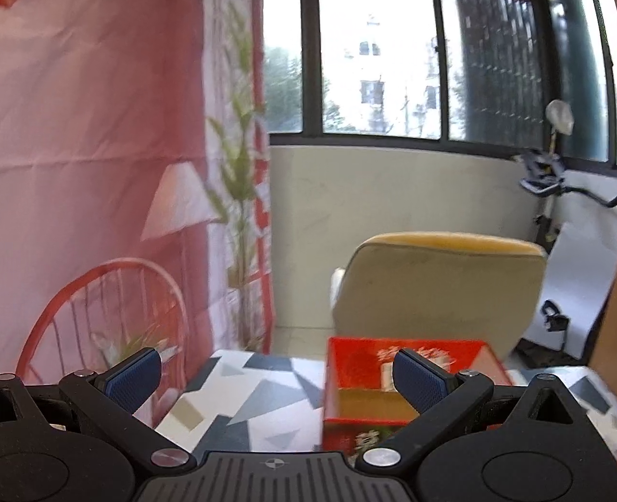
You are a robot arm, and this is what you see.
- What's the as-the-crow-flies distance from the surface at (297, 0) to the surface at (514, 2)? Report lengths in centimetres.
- roughly 144.2 cm
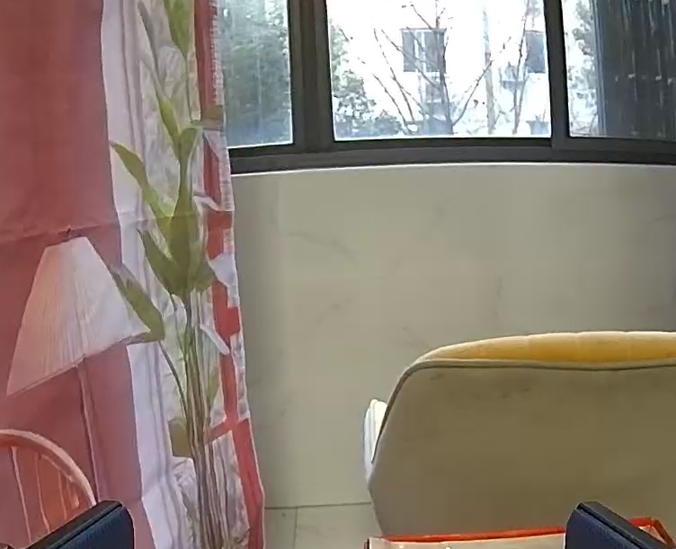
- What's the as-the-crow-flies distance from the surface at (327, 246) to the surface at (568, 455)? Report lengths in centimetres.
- roughly 129.3 cm
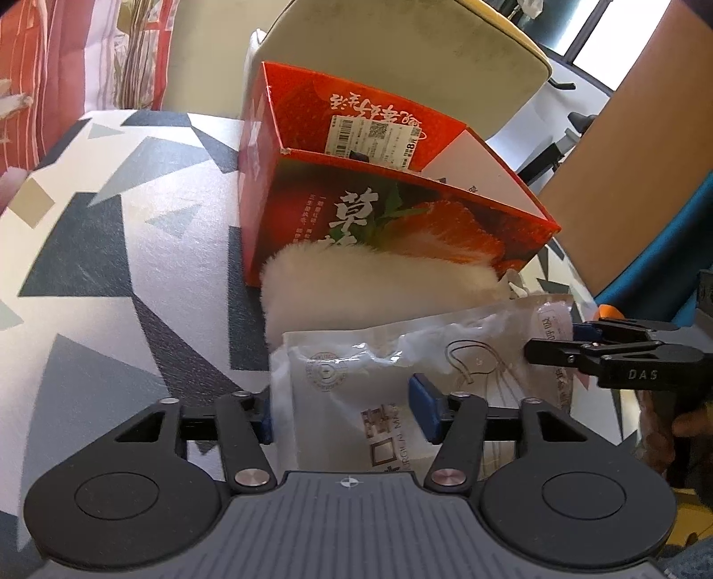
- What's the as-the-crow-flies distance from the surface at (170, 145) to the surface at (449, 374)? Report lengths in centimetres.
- roughly 41.4 cm
